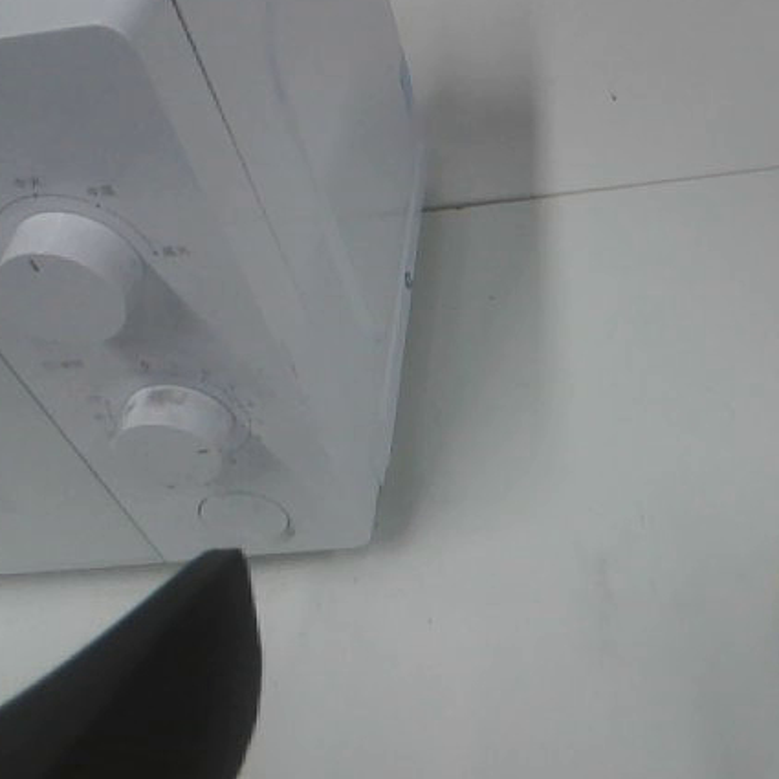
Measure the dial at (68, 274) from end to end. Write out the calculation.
True size ≈ 3.8 cm
Endpoints: (47, 339), (87, 219)
Size in the image = √((87 - 47)² + (339 - 219)²) = 126 px
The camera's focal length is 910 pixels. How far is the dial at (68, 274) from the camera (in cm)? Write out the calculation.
Distance from the camera = focal length · true size / size in the image = 910 · 3.8 / 126 = 27.4 cm
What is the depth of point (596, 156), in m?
0.590
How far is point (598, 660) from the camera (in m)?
0.354
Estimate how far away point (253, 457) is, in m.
0.336
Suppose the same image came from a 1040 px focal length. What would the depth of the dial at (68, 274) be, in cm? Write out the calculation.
Distance from the camera = focal length · true size / size in the image = 1040 · 3.8 / 126 = 31.4 cm
